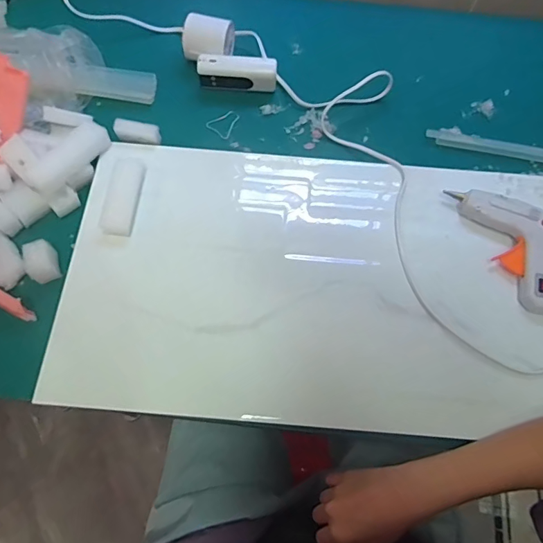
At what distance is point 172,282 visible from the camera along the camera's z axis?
0.449 meters

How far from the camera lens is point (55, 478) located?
104.6cm

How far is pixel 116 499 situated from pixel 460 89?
3.627 ft

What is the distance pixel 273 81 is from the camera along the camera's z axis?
0.556 meters

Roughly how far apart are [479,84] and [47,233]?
0.562 m

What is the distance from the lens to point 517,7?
716 millimetres

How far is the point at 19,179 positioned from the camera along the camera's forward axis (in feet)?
1.572

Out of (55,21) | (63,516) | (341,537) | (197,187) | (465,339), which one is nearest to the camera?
(341,537)

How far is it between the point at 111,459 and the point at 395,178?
38.01 inches

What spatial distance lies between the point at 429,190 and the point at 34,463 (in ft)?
3.583

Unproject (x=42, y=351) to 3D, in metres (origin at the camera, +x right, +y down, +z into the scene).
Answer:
(-0.223, 0.078, 0.426)

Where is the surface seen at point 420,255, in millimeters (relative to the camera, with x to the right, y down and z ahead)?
(159, -17, 468)

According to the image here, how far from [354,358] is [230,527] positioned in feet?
0.840

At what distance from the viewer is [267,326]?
446mm

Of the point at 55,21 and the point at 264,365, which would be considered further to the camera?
the point at 55,21

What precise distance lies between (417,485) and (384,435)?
0.161 ft

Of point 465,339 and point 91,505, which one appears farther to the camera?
point 91,505

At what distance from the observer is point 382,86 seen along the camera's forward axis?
21.43 inches

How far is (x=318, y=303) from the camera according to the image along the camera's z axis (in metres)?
0.451

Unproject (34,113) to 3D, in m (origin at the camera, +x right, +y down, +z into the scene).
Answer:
(-0.278, -0.186, 0.513)

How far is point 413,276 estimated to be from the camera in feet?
1.509

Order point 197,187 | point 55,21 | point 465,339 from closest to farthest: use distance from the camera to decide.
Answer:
point 465,339
point 197,187
point 55,21

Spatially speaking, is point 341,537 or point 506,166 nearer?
point 341,537
